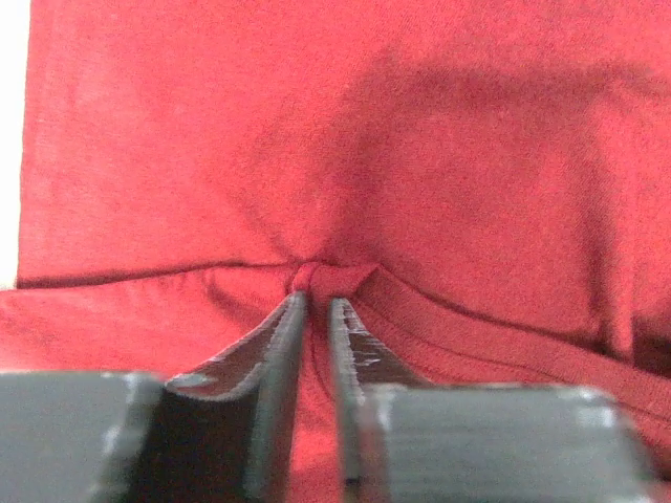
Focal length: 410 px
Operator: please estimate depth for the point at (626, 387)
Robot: The distance from the camera to the point at (626, 387) is 14.5 centimeters.
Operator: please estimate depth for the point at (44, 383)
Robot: The distance from the camera to the point at (44, 383) is 3.3 centimeters.
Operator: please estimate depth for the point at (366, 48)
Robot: The distance from the camera to the point at (366, 48) is 13.6 centimeters.
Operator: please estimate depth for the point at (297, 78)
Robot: The distance from the camera to the point at (297, 78) is 13.8 centimeters.
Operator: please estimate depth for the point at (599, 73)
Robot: The distance from the camera to the point at (599, 73) is 13.7 centimeters.
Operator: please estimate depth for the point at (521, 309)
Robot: The distance from the camera to the point at (521, 309) is 16.1 centimeters.
